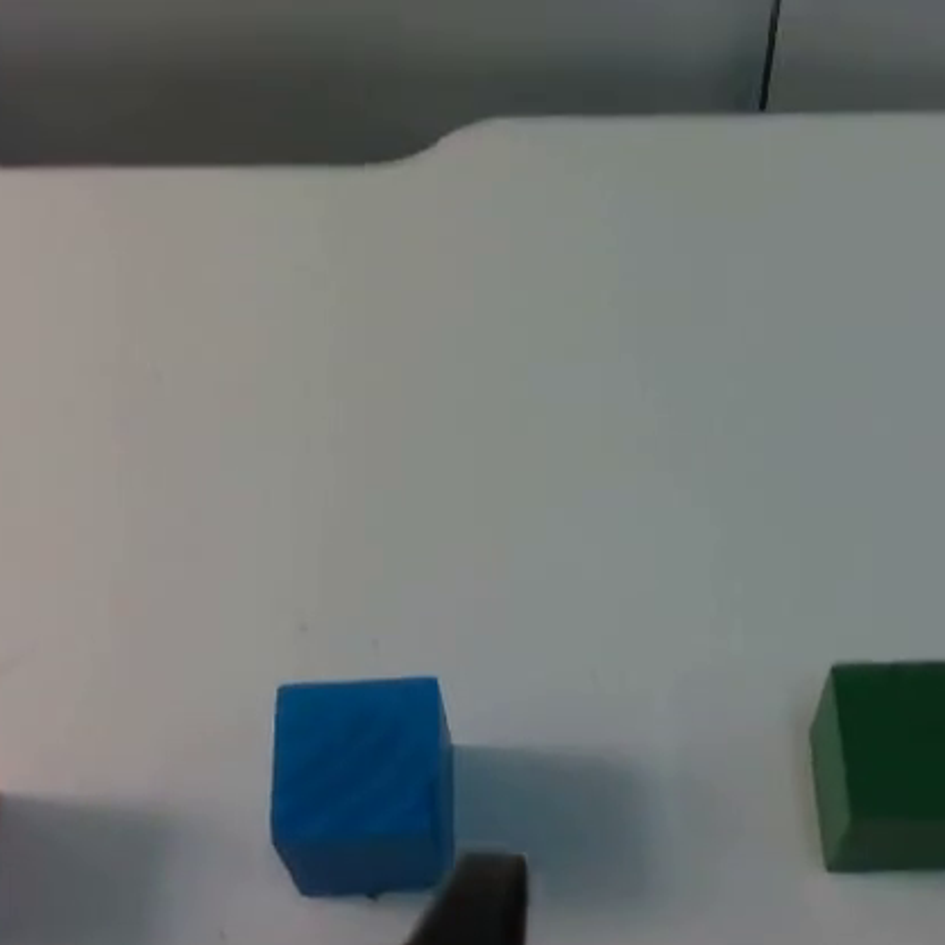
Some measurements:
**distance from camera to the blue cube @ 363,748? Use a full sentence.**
In camera coordinates, the blue cube @ 363,748 has a depth of 41.2 cm.

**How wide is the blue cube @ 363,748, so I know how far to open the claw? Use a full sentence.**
The physical width of the blue cube @ 363,748 comes out to 5.3 cm.

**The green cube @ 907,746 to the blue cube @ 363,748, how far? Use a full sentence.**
The Euclidean distance from the green cube @ 907,746 to the blue cube @ 363,748 measures 16.2 cm.

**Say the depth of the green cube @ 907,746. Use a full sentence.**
Along the camera's viewing axis, the green cube @ 907,746 is 41.3 cm out.

